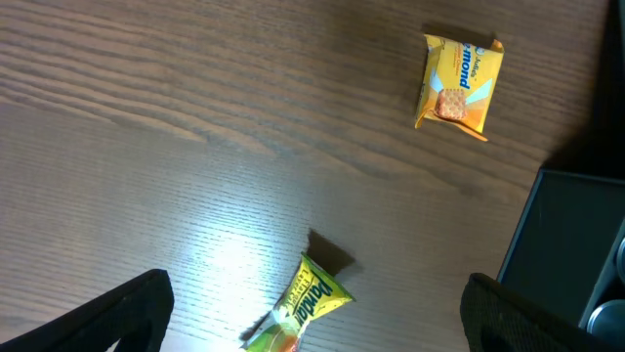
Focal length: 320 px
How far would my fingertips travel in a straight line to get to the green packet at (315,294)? 16.3 cm.
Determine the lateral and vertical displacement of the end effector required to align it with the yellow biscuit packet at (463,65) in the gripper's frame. It's 10.9 cm right and 4.4 cm up.
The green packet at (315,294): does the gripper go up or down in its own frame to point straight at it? The gripper should go down.
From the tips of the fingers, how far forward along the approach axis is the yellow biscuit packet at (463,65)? Roughly 17.3 cm ahead of the tips.
